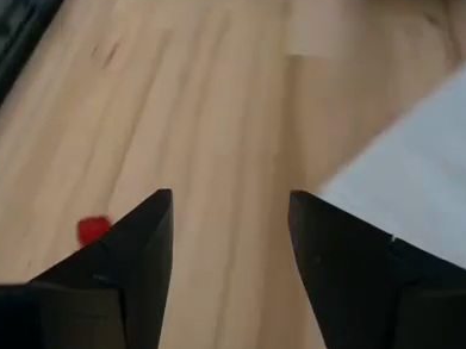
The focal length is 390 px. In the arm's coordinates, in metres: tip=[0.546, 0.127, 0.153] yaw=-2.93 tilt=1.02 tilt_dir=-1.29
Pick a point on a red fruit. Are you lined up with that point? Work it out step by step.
Red fruit: pixel (94, 224)
Going straight down, the gripper lands at: (243, 332)
Gap right in the picture ~ -0.094 m
Gap up in the picture ~ 0.065 m
Picture right, in the arm's axes = (cos(yaw), sin(yaw)) = (cos(-2.93), sin(-2.93)) = (-0.978, -0.210)
Picture up, in the arm's axes = (-sin(yaw), cos(yaw)) = (0.210, -0.978)
Move = gap right * picture right + gap up * picture up = -0.094 * (-0.978, -0.210) + 0.065 * (0.210, -0.978) = (0.106, -0.044) m
Target = tip + move = (0.546, 0.127) + (0.106, -0.044) = (0.652, 0.083) m
Length of the move = sqrt(0.106**2 + (-0.044)**2) = 0.115 m
Lined up (within 0.02 m)? 0.115 >= 0.02, so no
